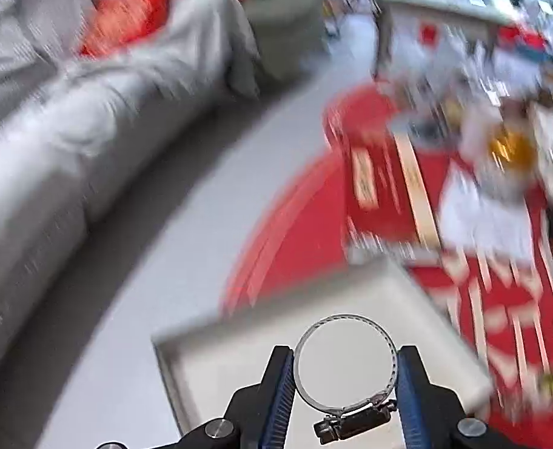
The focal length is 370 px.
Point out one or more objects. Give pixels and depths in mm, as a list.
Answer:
- metal hose clamp (346,399): 105 mm
- red flat box (383,190): 515 mm
- white tray (207,354): 369 mm

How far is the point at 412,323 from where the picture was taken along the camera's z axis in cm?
37.6

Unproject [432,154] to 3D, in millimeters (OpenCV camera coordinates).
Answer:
(275, -132, 621)

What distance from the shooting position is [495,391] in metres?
0.304

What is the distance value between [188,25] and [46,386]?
4.051 ft

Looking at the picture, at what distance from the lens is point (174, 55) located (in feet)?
3.831

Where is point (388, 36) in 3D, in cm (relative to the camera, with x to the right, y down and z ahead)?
(54.2, -101.6, 173.5)

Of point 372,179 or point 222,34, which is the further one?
point 222,34

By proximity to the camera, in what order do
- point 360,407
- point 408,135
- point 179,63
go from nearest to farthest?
point 360,407
point 408,135
point 179,63

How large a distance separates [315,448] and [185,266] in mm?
802

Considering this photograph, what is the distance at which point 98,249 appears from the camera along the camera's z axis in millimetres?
1093

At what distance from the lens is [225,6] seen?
50.65 inches

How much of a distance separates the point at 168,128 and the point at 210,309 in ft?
2.235

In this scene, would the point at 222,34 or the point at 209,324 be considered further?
the point at 222,34

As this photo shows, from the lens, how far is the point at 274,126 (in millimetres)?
1604

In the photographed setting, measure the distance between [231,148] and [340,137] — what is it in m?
0.902

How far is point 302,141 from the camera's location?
1.504 meters

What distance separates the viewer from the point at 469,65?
639 millimetres
